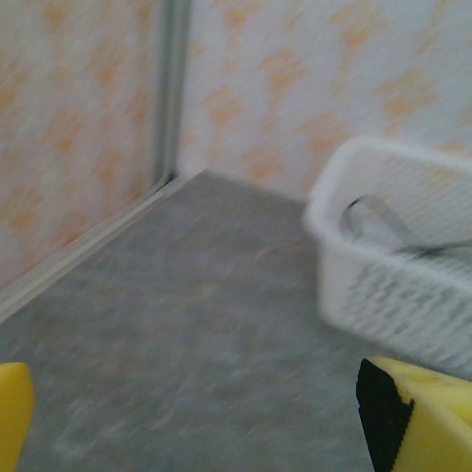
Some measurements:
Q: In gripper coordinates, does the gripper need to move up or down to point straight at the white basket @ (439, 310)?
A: down
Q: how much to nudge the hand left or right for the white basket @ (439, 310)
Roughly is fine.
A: right by 17 cm
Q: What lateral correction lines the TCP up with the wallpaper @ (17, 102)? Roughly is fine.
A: left by 16 cm
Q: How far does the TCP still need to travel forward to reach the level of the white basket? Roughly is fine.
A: ~15 cm
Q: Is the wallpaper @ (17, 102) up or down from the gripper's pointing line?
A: up
